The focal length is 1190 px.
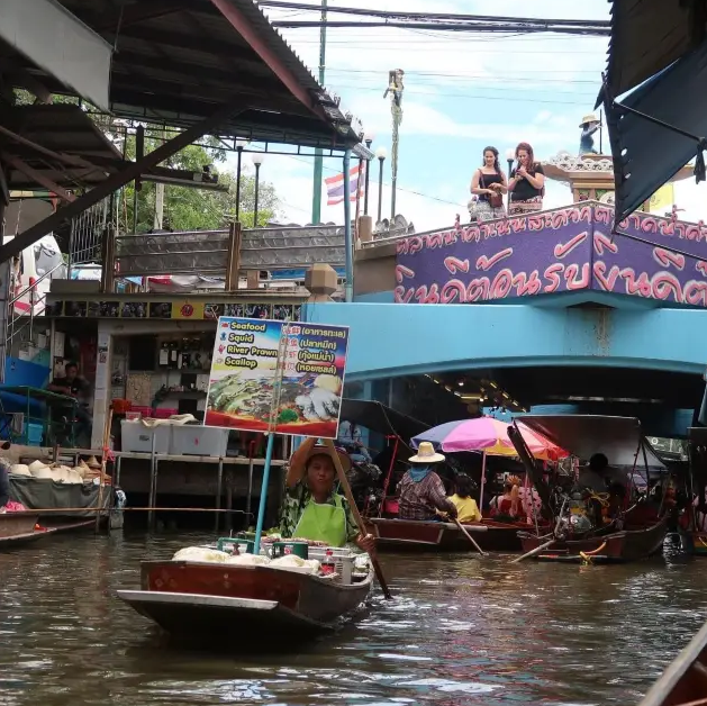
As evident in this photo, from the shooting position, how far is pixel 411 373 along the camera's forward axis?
20.9 meters

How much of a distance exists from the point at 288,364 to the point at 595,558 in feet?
30.4

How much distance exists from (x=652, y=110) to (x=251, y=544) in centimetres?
445

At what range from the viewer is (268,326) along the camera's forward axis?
9086mm

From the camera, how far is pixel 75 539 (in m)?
18.2

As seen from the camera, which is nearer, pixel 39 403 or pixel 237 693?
pixel 237 693

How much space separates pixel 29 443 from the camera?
825 inches

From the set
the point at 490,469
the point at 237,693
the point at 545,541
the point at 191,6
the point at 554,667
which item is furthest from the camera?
the point at 490,469

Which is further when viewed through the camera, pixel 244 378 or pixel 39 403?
pixel 39 403

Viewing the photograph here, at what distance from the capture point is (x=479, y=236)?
21121mm

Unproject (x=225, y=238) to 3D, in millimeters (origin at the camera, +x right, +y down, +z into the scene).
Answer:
(-2479, -2207, 23045)

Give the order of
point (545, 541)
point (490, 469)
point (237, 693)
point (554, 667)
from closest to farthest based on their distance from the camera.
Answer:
point (237, 693)
point (554, 667)
point (545, 541)
point (490, 469)

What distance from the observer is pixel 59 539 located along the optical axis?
706 inches

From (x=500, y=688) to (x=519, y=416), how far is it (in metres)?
13.2

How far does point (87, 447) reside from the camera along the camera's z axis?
74.5ft

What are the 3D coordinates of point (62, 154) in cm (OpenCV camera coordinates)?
(-412, -281, 1686)

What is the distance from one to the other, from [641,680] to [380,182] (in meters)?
21.5

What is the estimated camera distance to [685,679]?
4540 millimetres

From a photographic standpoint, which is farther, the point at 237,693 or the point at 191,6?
the point at 191,6

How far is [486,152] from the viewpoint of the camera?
22.6 metres

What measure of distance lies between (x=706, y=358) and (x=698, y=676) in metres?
15.8

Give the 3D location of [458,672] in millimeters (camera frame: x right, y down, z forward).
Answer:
(662, 2025, 7546)

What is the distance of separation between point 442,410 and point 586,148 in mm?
9128
